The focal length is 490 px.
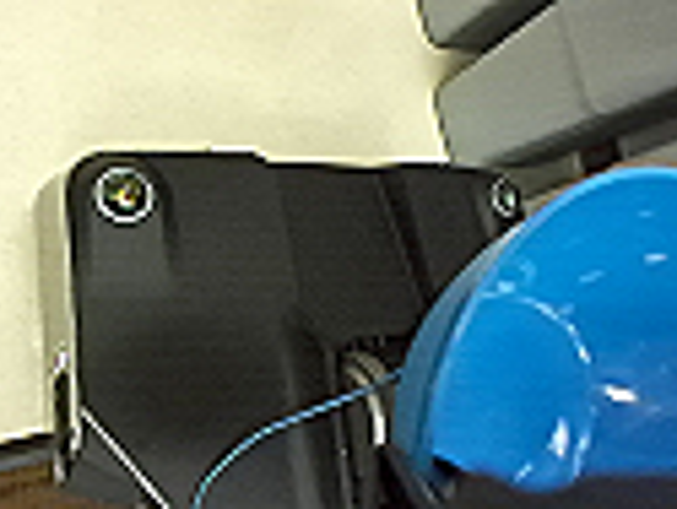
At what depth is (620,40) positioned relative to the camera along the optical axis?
816mm

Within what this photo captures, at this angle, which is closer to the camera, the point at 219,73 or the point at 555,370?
the point at 555,370

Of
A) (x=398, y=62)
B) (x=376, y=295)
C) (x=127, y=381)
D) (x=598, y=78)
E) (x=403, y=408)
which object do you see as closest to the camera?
(x=403, y=408)

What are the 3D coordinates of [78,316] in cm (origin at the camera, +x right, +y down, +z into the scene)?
(-23.3, 5.6, 43.0)

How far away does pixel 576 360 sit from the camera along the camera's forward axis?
0.666 ft

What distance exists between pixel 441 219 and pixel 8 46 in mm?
688

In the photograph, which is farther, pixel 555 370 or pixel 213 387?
pixel 213 387

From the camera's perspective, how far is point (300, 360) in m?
0.49

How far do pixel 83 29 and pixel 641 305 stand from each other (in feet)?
2.84

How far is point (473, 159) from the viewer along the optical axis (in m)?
1.00

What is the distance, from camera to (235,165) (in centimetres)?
54.3

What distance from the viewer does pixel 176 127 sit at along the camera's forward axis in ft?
2.71

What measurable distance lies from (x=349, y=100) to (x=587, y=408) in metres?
0.89

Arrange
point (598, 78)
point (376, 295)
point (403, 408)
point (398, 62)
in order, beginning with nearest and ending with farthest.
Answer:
1. point (403, 408)
2. point (376, 295)
3. point (598, 78)
4. point (398, 62)

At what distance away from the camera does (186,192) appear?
1.666 feet

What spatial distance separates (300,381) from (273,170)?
0.24m

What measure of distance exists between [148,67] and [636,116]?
0.84 m

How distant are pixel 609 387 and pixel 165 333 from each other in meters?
0.37

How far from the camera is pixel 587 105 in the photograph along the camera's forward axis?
843 mm

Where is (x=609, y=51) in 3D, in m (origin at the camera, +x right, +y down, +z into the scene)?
(0.443, -0.334, 0.824)

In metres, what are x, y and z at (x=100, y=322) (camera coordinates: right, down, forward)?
(-0.216, 0.061, 0.436)

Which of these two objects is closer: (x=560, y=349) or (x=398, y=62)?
(x=560, y=349)

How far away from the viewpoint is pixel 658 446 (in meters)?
0.18
